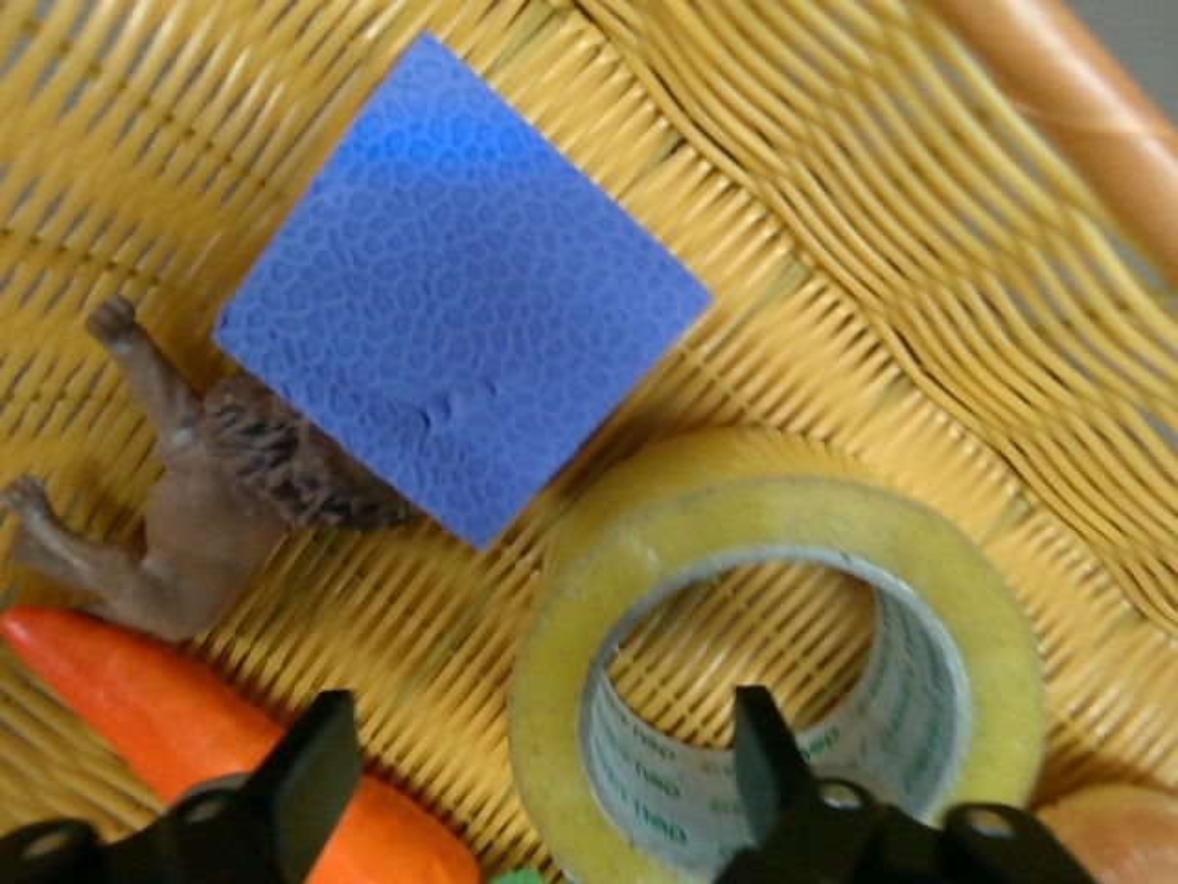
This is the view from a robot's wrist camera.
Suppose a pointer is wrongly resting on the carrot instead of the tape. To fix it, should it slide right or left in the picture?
Right

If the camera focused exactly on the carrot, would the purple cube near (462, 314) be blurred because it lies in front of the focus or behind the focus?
In front of the focus

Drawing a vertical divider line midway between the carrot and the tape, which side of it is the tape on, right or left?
Right

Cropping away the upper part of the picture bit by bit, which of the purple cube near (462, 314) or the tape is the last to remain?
The tape

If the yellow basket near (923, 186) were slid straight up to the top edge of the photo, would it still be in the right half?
Yes

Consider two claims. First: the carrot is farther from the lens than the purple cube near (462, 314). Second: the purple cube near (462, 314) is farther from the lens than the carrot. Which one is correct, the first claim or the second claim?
The first claim

